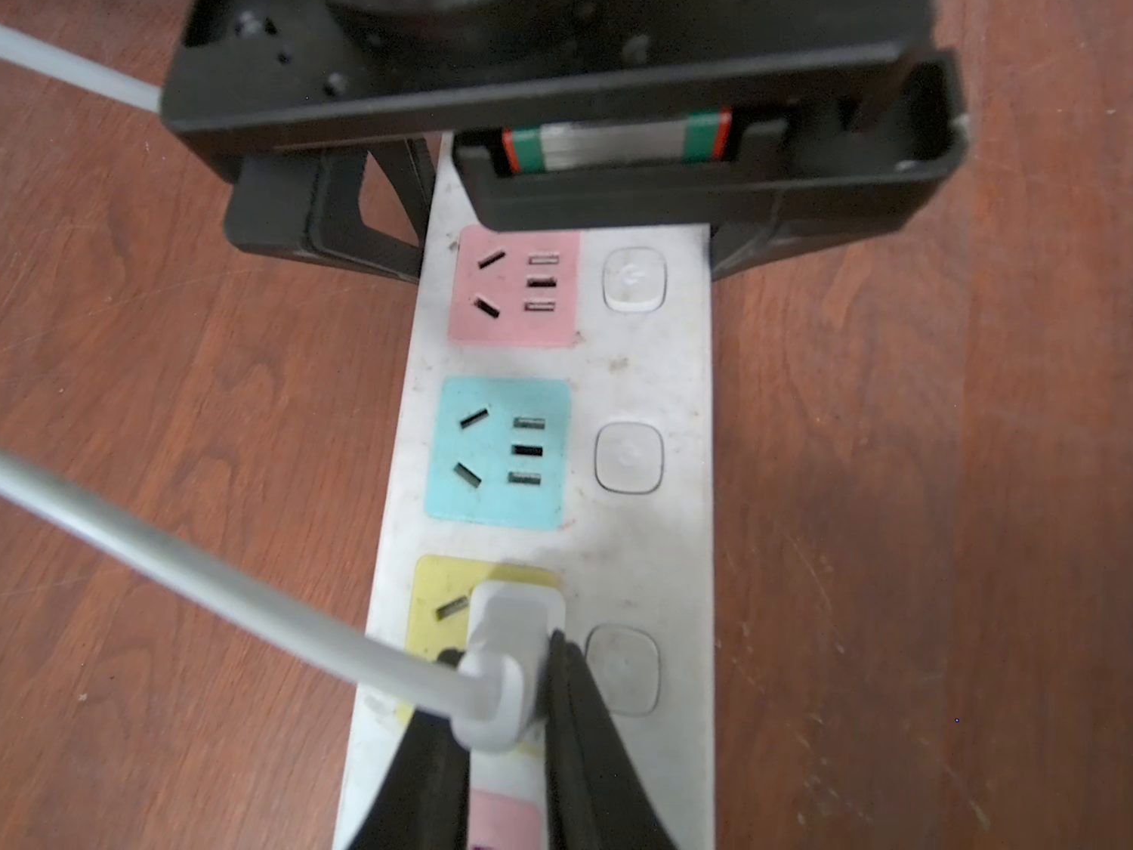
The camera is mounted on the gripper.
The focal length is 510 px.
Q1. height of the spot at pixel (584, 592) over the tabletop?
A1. 3.1 cm

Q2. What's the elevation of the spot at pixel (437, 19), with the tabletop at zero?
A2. 10.5 cm

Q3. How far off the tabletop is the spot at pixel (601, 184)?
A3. 7.9 cm

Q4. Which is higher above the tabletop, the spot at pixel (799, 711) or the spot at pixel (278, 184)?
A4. the spot at pixel (278, 184)

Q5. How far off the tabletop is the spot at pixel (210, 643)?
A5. 0.0 cm

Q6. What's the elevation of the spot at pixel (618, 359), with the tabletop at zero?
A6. 3.2 cm

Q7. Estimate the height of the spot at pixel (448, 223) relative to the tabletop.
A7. 3.3 cm

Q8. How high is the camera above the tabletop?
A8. 14.7 cm

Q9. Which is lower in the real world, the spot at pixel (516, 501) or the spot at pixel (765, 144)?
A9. the spot at pixel (516, 501)

